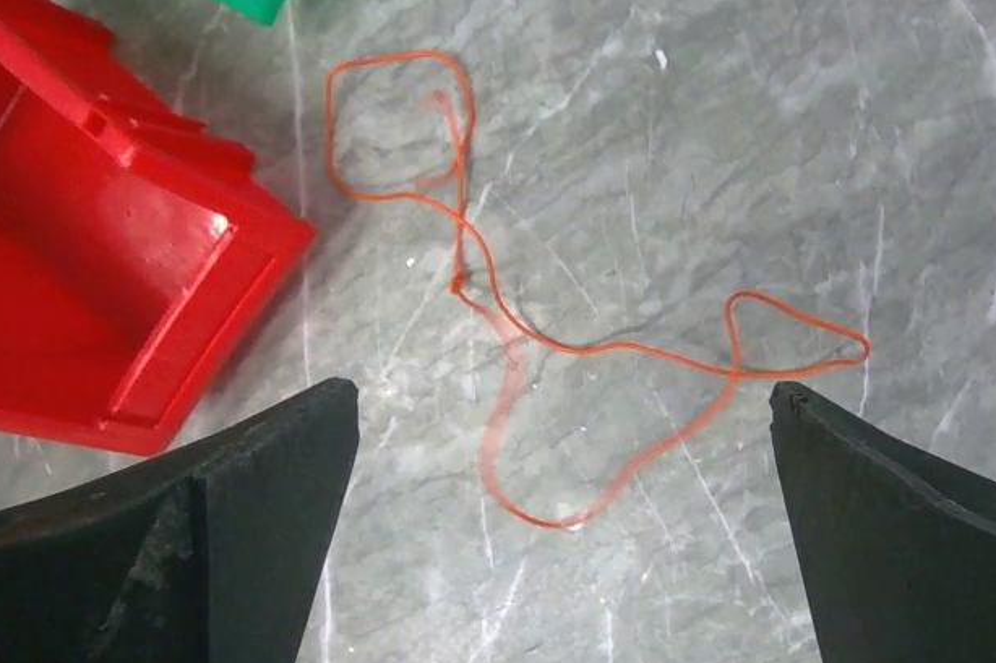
Is the red bin located at (94, 250) located on the left relative to the gripper in this image? Answer: yes
How much approach distance remains between the fingertips and the red bin located at (94, 250)? Spell it out. Answer: fourteen centimetres
